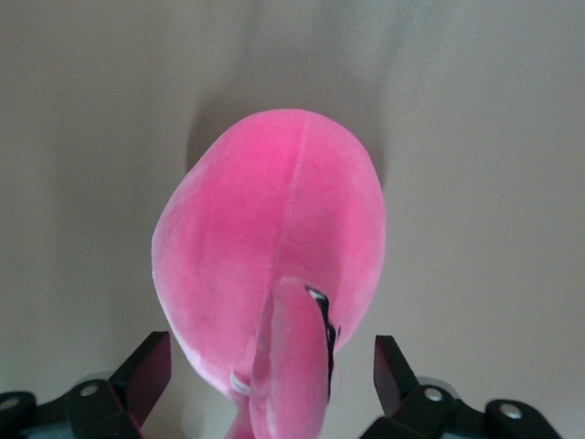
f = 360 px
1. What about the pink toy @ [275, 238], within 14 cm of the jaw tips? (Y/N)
Y
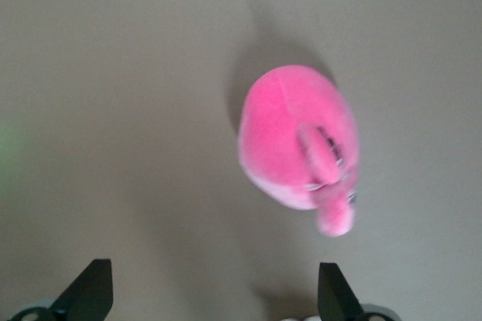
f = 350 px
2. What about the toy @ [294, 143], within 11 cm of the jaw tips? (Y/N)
N
